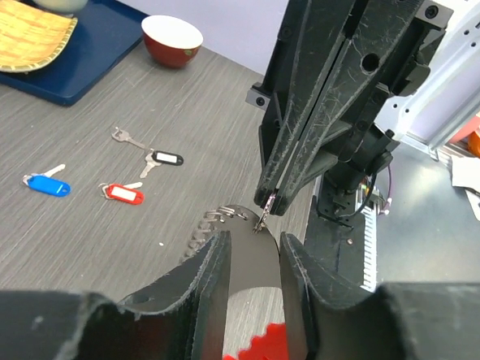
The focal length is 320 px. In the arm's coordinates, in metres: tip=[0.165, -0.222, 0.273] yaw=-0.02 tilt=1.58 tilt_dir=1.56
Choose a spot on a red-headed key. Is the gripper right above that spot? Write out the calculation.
Red-headed key: at (122, 193)
Spot straight below the gripper: (253, 235)
Gap right in the image ≈ -0.111 m
Gap up in the image ≈ 0.201 m
Image right, in the arm's axes = (cos(yaw), sin(yaw)) = (cos(-0.02), sin(-0.02)) = (1.000, -0.020)
Image up, in the arm's axes = (-sin(yaw), cos(yaw)) = (0.020, 1.000)
Move = gap right * image right + gap up * image up = -0.111 * (1.000, -0.020) + 0.201 * (0.020, 1.000) = (-0.107, 0.203) m
Target = tip + move = (0.165, -0.222) + (-0.107, 0.203) = (0.058, -0.019) m
Length of the move = sqrt((-0.107)^2 + 0.203^2) = 0.229 m
Lined up (within 0.02 m)? 0.229 >= 0.02, so no
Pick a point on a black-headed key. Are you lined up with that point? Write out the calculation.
Black-headed key: at (162, 158)
Spot straight below the gripper: (253, 235)
Gap right in the image ≈ -0.074 m
Gap up in the image ≈ 0.285 m
Image right, in the arm's axes = (cos(yaw), sin(yaw)) = (cos(-0.02), sin(-0.02)) = (1.000, -0.020)
Image up, in the arm's axes = (-sin(yaw), cos(yaw)) = (0.020, 1.000)
Move = gap right * image right + gap up * image up = -0.074 * (1.000, -0.020) + 0.285 * (0.020, 1.000) = (-0.068, 0.286) m
Target = tip + move = (0.165, -0.222) + (-0.068, 0.286) = (0.097, 0.064) m
Length of the move = sqrt((-0.068)^2 + 0.286^2) = 0.294 m
Lined up (within 0.02 m)? 0.294 >= 0.02, so no
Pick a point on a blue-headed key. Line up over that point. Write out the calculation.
Blue-headed key: at (46, 185)
Spot straight below the gripper: (253, 235)
Gap right in the image ≈ -0.201 m
Gap up in the image ≈ 0.188 m
Image right, in the arm's axes = (cos(yaw), sin(yaw)) = (cos(-0.02), sin(-0.02)) = (1.000, -0.020)
Image up, in the arm's axes = (-sin(yaw), cos(yaw)) = (0.020, 1.000)
Move = gap right * image right + gap up * image up = -0.201 * (1.000, -0.020) + 0.188 * (0.020, 1.000) = (-0.197, 0.192) m
Target = tip + move = (0.165, -0.222) + (-0.197, 0.192) = (-0.032, -0.030) m
Length of the move = sqrt((-0.197)^2 + 0.192^2) = 0.275 m
Already lined up (within 0.02 m)? 0.275 >= 0.02, so no
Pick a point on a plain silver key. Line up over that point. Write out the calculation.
Plain silver key: at (123, 136)
Spot straight below the gripper: (253, 235)
Gap right in the image ≈ -0.138 m
Gap up in the image ≈ 0.311 m
Image right, in the arm's axes = (cos(yaw), sin(yaw)) = (cos(-0.02), sin(-0.02)) = (1.000, -0.020)
Image up, in the arm's axes = (-sin(yaw), cos(yaw)) = (0.020, 1.000)
Move = gap right * image right + gap up * image up = -0.138 * (1.000, -0.020) + 0.311 * (0.020, 1.000) = (-0.132, 0.314) m
Target = tip + move = (0.165, -0.222) + (-0.132, 0.314) = (0.033, 0.092) m
Length of the move = sqrt((-0.132)^2 + 0.314^2) = 0.341 m
Already lined up (within 0.02 m)? 0.341 >= 0.02, so no
